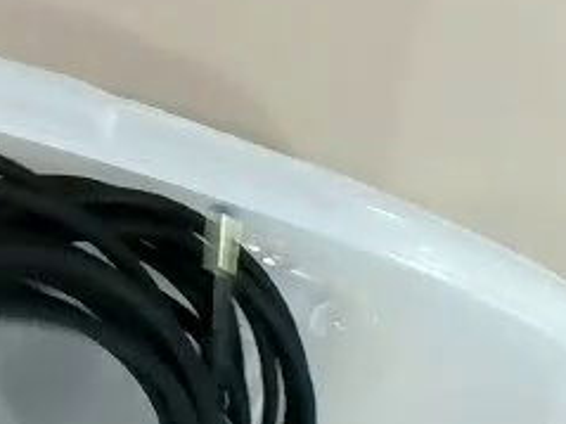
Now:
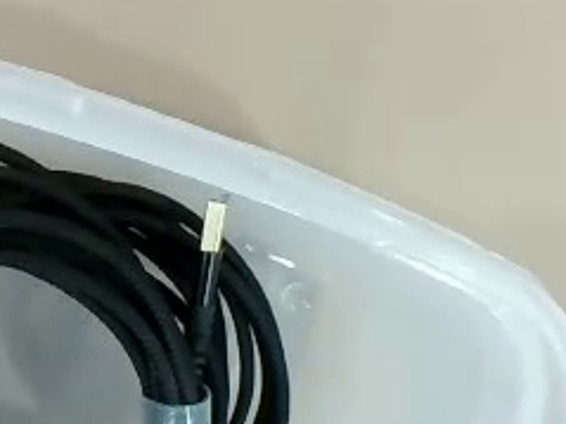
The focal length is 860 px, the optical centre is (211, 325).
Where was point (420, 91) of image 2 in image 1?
[459, 90]
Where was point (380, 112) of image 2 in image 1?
[416, 113]
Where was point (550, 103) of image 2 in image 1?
out of view
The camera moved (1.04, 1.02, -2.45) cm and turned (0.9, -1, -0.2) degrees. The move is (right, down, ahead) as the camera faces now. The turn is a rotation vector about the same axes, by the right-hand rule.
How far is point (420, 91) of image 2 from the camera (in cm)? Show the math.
Match in image 1: (459, 90)
Lens distortion: too large to triangulate
Depth ≈ 26.2 cm
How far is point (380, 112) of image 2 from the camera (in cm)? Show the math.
Match in image 1: (416, 113)
Lens distortion: too large to triangulate
Depth ≈ 26.2 cm
